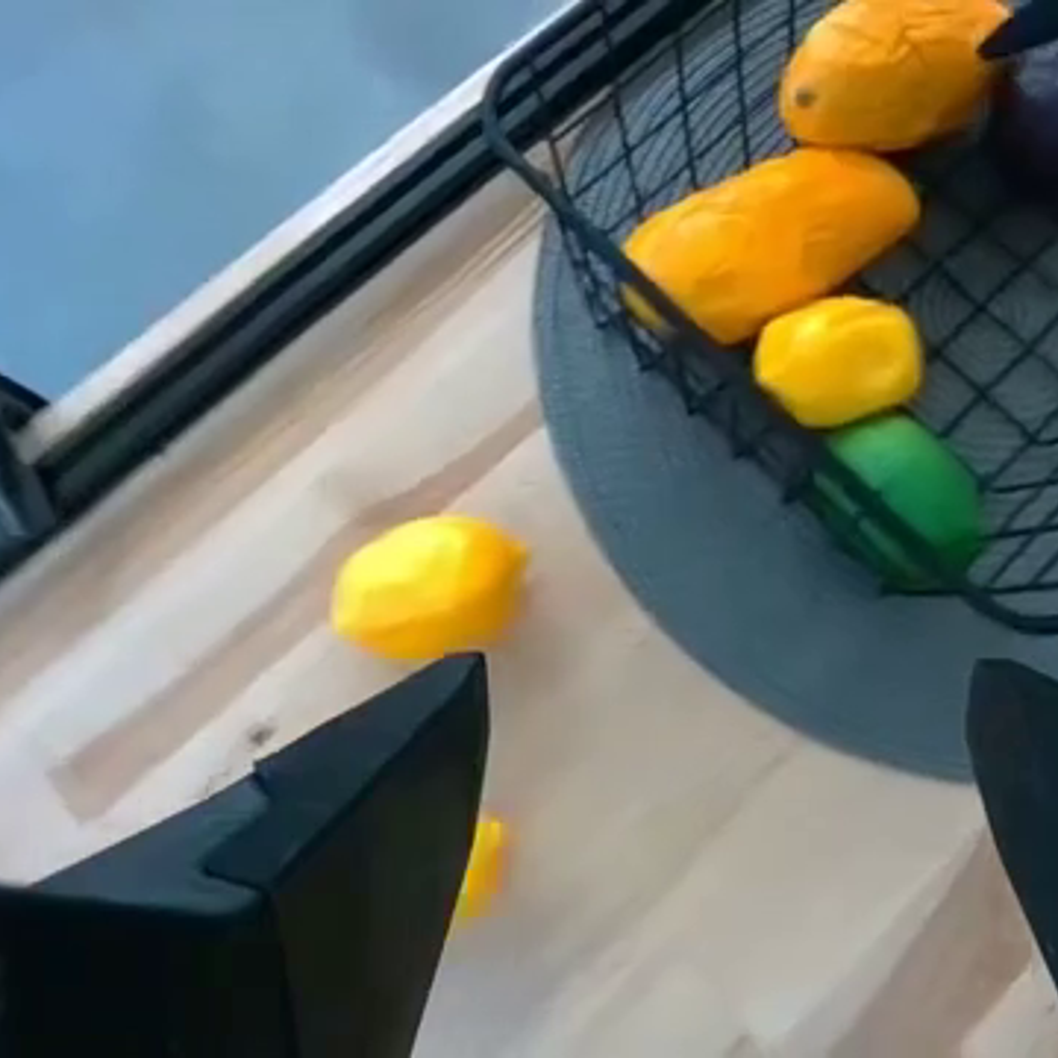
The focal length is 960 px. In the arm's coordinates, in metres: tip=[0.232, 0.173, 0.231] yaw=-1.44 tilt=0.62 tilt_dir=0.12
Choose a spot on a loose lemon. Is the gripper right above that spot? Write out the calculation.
Loose lemon: at (433, 583)
Going straight down, the gripper lands at: (688, 772)
Error right in the picture ≈ -0.086 m
Error up in the picture ≈ 0.061 m
Picture right, in the arm's axes = (cos(yaw), sin(yaw)) = (cos(-1.44), sin(-1.44)) = (0.130, -0.991)
Picture up, in the arm's axes = (-sin(yaw), cos(yaw)) = (0.991, 0.130)
Move = error right · picture right + error up · picture up = -0.086 · (0.130, -0.991) + 0.061 · (0.991, 0.130) = (0.049, 0.093) m
New position = tip + move = (0.232, 0.173) + (0.049, 0.093) = (0.281, 0.266) m
Distance to move = √(0.049² + 0.093²) = 0.105 m
Lined up (within 0.02 m)? 0.105 ≥ 0.02, so no
